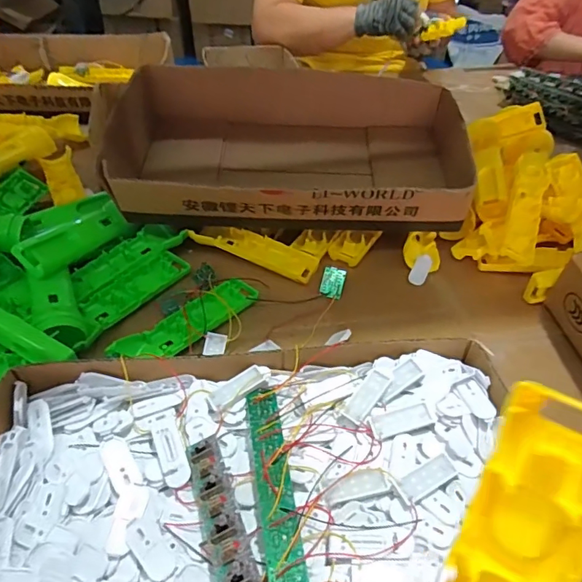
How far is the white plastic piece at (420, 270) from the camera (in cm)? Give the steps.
Edge pixels: (428, 254), (412, 285)
True span ≈ 4.3 cm
Span in pixels = √((428 - 412)² + (285 - 254)²) = 35 px
Focal length ≈ 470 px
Depth = focal length × true span / span in pixels = 470 × 4.3 / 35 = 57.7 cm
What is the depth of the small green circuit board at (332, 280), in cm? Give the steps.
Edge pixels: (336, 267), (328, 298)
True span ≈ 3.8 cm
Span in pixels = √((336 - 328)² + (298 - 267)²) = 32 px
Depth = focal length × true span / span in pixels = 470 × 3.8 / 32 = 55.8 cm
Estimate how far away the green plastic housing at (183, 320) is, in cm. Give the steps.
Edge pixels: (107, 357), (246, 282)
True span ≈ 16.6 cm
Span in pixels = √((246 - 107)² + (357 - 282)²) = 158 px
Depth = focal length × true span / span in pixels = 470 × 16.6 / 158 = 49.4 cm
